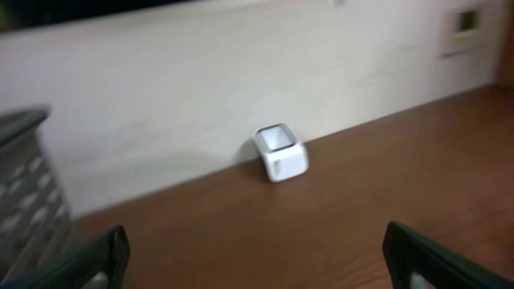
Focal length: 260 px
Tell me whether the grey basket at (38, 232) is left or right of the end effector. Going by the photo, left.
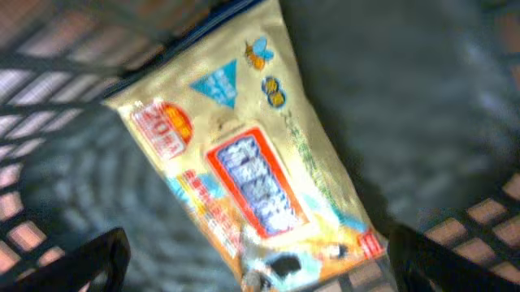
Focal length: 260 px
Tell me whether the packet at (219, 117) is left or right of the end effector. Going by the photo, left.
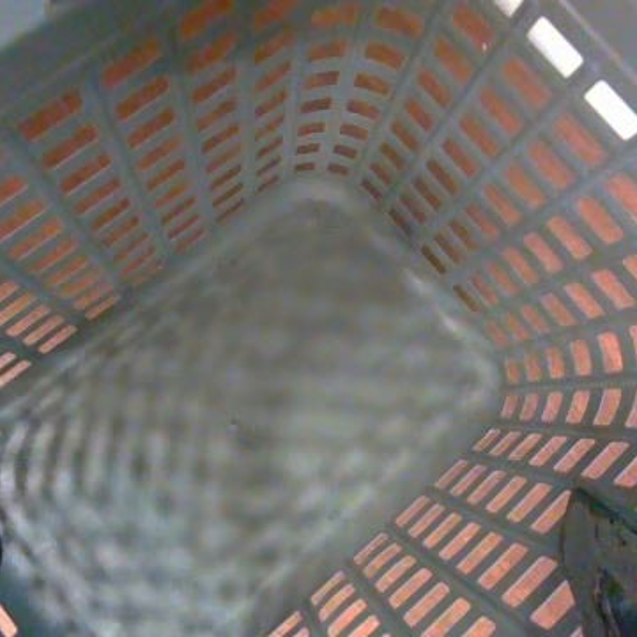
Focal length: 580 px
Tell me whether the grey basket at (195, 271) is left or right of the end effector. Going by the photo, left.
